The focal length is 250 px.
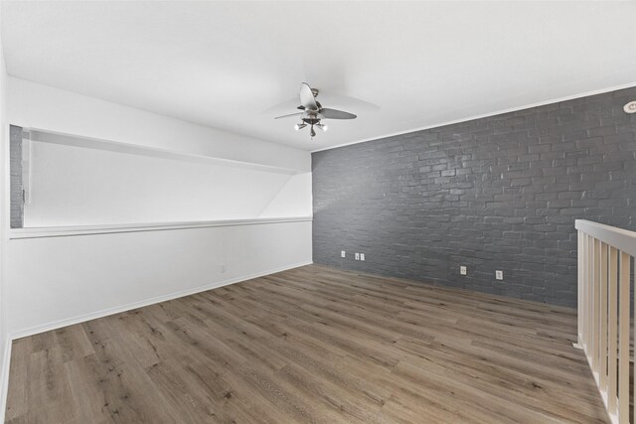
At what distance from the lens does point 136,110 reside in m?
2.92

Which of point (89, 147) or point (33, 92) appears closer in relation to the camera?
point (33, 92)

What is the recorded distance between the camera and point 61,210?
9.14ft

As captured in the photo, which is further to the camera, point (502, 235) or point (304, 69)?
point (502, 235)

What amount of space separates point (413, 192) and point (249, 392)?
11.0 feet

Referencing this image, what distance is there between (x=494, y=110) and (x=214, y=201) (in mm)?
4234

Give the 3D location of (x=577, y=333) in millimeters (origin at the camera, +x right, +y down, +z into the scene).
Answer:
(2252, 1051, 2199)

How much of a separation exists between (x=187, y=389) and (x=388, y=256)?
3302 mm

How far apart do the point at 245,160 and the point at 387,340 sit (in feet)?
10.3

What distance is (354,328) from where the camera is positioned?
2506mm

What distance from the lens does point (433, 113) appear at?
327 cm

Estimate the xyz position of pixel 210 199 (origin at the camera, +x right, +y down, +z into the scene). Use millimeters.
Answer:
(-1768, -212, 4160)

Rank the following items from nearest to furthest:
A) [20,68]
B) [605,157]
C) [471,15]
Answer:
1. [471,15]
2. [20,68]
3. [605,157]

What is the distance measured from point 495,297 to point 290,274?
3.05 metres

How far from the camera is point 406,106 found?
3023 mm

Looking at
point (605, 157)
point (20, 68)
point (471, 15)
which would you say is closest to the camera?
point (471, 15)

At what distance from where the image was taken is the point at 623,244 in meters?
1.08

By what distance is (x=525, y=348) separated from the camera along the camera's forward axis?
209 cm

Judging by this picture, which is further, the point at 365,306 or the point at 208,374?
the point at 365,306

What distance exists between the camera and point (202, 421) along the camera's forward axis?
4.67 ft

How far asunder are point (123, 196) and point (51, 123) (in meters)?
1.01

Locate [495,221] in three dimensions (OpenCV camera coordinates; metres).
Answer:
(2.30, 0.13, 3.29)

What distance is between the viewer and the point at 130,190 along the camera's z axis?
3.21 metres
